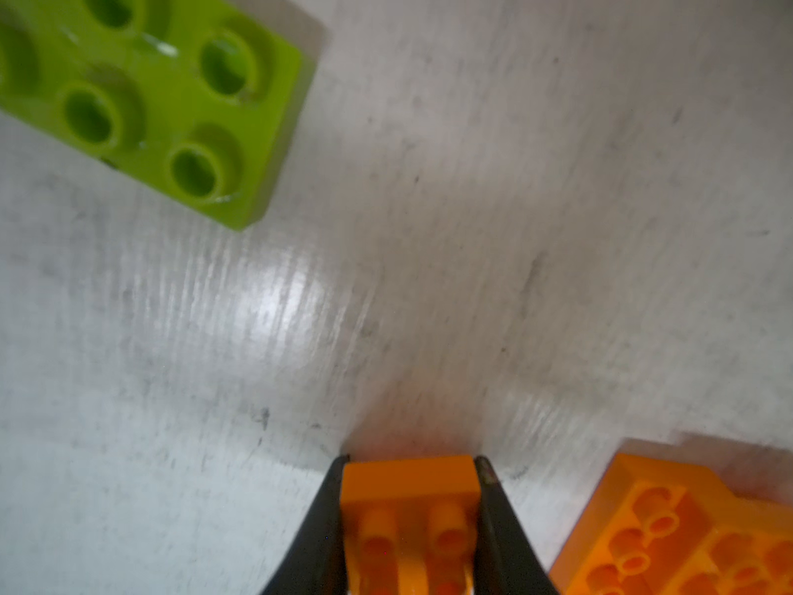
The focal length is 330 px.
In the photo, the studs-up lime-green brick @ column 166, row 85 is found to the left of the gripper.
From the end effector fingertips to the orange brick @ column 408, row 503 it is two centimetres.
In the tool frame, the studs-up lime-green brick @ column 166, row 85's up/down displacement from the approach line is nine centimetres up.
